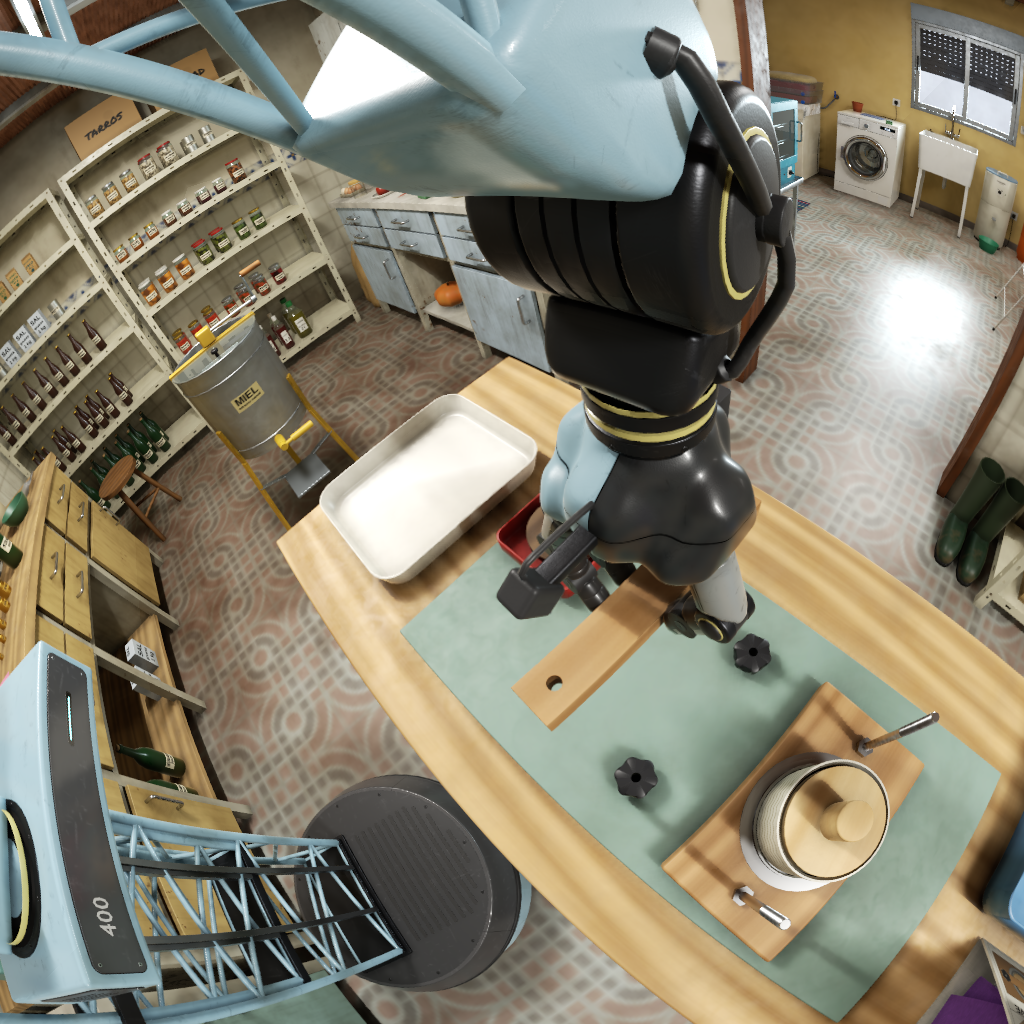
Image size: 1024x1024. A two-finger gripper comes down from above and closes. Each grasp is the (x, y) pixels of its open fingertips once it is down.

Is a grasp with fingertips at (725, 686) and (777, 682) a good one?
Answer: No

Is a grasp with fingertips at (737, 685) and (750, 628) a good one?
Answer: Yes

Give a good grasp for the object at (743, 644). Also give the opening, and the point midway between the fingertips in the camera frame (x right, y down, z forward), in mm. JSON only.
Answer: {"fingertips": [[727, 642], [772, 673]], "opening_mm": 67, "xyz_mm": [275, 169, 492]}

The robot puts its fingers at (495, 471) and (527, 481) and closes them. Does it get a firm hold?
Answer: No

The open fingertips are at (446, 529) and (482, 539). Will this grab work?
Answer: Yes

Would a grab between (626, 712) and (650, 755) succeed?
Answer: No

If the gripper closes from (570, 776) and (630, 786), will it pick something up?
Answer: No

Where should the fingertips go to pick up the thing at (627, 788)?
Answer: [[604, 774], [665, 782]]

